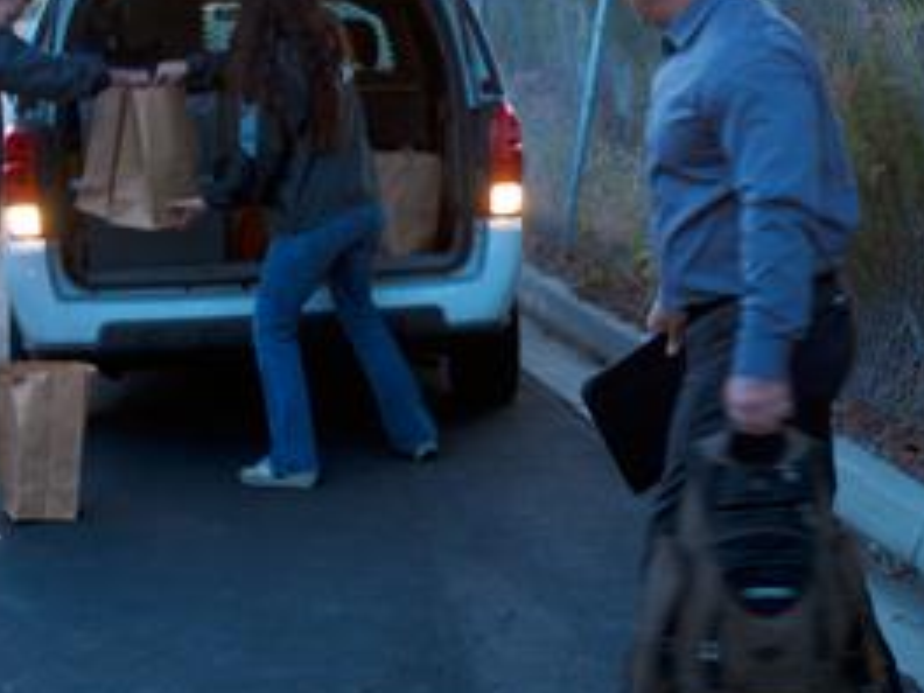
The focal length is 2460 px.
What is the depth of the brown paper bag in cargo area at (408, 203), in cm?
903.9
